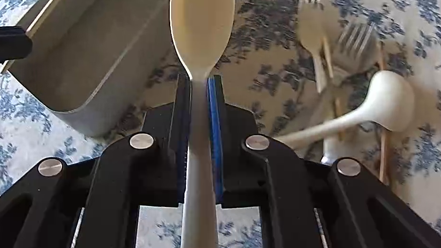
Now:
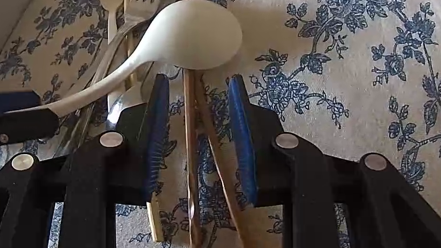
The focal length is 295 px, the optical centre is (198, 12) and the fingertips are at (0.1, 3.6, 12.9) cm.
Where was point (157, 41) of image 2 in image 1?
[378, 107]
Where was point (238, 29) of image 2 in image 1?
[413, 103]
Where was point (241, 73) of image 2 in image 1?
[410, 136]
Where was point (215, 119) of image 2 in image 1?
[394, 167]
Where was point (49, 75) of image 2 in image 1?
[248, 100]
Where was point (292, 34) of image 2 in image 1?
[438, 115]
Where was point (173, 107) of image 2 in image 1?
[368, 154]
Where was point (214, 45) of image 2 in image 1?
[406, 115]
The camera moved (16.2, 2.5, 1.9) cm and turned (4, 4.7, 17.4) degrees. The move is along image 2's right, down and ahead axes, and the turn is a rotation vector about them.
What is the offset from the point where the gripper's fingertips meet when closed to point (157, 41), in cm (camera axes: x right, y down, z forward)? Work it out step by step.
Same point in image 1: (378, 107)
Lens distortion: too large to triangulate
Depth by eye ≈ 16.9 cm
Right of the camera = (x - centre x) × depth / focal length = (157 - 198) × 16.9 / 295 = -2.3 cm
Down from the camera = (y - centre y) × depth / focal length = (41 - 12) × 16.9 / 295 = 1.7 cm
Offset = (right, down, depth) - fingertips = (-2.3, 1.7, 16.9) - (0.1, 3.6, 12.9) = (-2.4, -1.9, 4.0) cm
Between the fingers? no
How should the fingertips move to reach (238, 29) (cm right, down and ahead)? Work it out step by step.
Same point in image 1: (413, 103)
Lens distortion: too large to triangulate
Depth by eye ≈ 18.4 cm
Right of the camera = (x - centre x) × depth / focal length = (238 - 198) × 18.4 / 295 = 2.5 cm
Down from the camera = (y - centre y) × depth / focal length = (29 - 12) × 18.4 / 295 = 1.1 cm
Offset = (right, down, depth) - fingertips = (2.5, 1.1, 18.4) - (0.1, 3.6, 12.9) = (2.4, -2.5, 5.5) cm
Between the fingers? no
